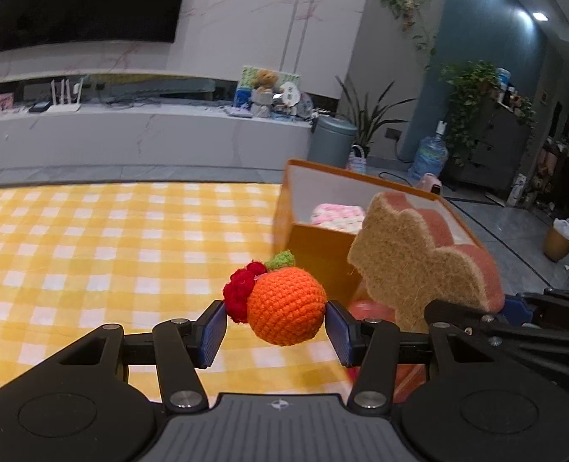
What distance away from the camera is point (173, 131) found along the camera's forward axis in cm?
158.5

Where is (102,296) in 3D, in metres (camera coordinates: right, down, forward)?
(-0.214, 0.077, 0.319)

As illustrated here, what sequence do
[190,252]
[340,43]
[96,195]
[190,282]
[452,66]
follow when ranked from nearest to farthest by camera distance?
[190,282] < [190,252] < [96,195] < [340,43] < [452,66]

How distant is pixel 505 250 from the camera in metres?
1.763

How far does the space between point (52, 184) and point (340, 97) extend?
194.2cm

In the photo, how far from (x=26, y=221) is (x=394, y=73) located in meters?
2.484

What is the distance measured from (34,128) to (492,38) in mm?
3844

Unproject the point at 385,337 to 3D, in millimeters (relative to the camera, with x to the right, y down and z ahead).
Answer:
(32, 34, 92)

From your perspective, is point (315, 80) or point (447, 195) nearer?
point (315, 80)

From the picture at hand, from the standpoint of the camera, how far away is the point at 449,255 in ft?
0.546

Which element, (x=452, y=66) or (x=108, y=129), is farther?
(x=452, y=66)

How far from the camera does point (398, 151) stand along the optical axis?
2.579m

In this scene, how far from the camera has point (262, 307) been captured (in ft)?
0.447

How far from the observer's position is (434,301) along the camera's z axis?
17.0cm

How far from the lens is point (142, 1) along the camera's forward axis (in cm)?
121.7

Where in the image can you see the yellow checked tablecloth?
[68, 247]

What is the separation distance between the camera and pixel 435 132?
101.60 inches

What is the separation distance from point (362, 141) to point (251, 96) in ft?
2.769

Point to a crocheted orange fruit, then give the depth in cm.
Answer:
(286, 306), 13.4 cm
